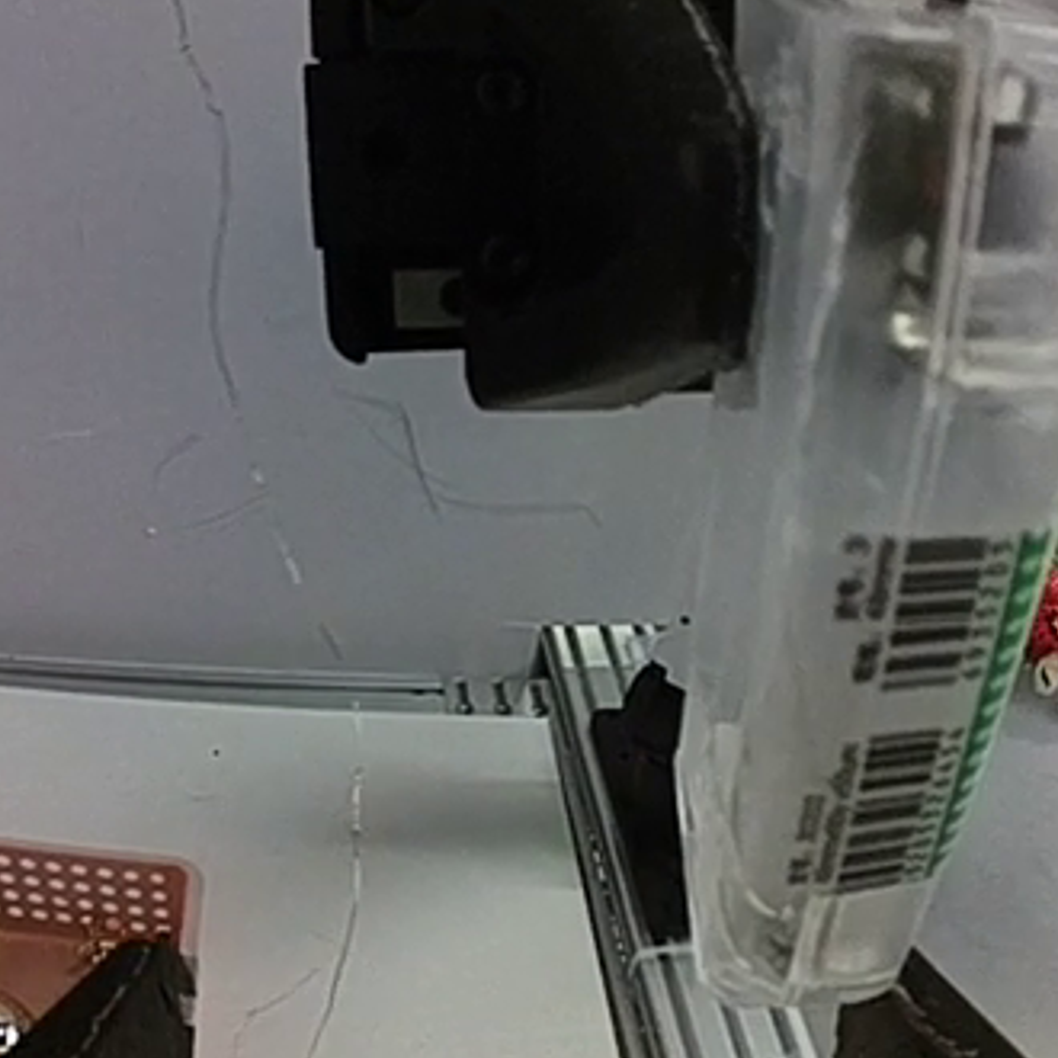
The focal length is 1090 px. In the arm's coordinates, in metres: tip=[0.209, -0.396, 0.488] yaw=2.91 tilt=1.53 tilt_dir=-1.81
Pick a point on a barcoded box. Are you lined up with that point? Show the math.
Barcoded box: pixel (889, 520)
Where the gripper would land if lowered vertically: (519, 1000)
Gap right in the picture ≈ 0.013 m
Gap up in the picture ≈ -0.009 m (as if seen from straight overhead; perspective puts the point's pixel above the landing spot)
Picture right, in the arm's axes = (cos(yaw), sin(yaw)) = (cos(2.91), sin(2.91)) = (-0.973, 0.230)
Picture up, in the arm's axes = (-sin(yaw), cos(yaw)) = (-0.230, -0.973)
Move = gap right × picture right + gap up × picture up = 0.013 × (-0.973, 0.230) + (-0.009) × (-0.230, -0.973) = (-0.011, 0.012) m
Goal = tip + move = (0.209, -0.396) + (-0.011, 0.012) = (0.198, -0.384) m
Distance to move = √((-0.011)² + 0.012²) = 0.016 m
Lined up (within 0.02 m)? 0.016 < 0.02, so yes
